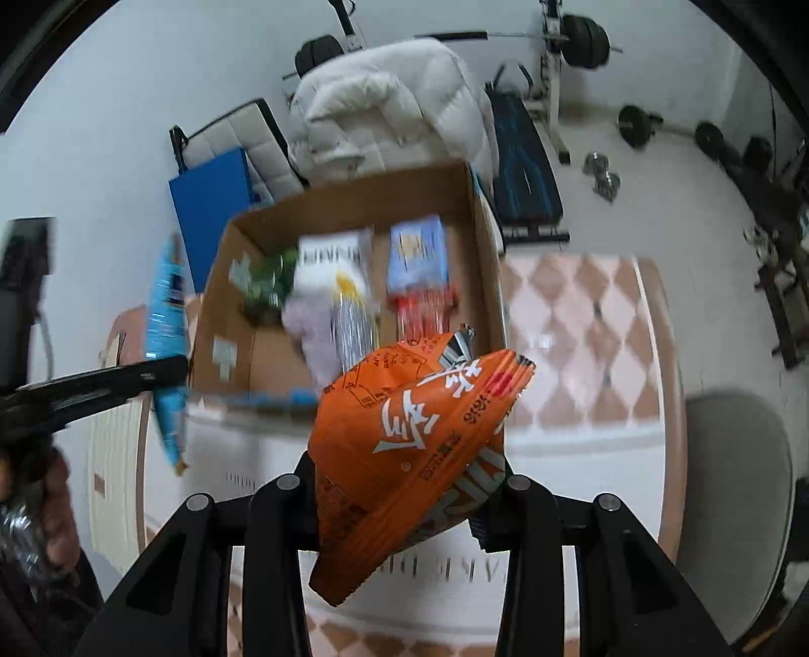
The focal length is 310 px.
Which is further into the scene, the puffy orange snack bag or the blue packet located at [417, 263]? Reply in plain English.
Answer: The blue packet is the farther one.
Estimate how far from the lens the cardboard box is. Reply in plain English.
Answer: 372 millimetres, roughly.
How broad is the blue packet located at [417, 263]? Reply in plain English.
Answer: It's about 66 millimetres across.
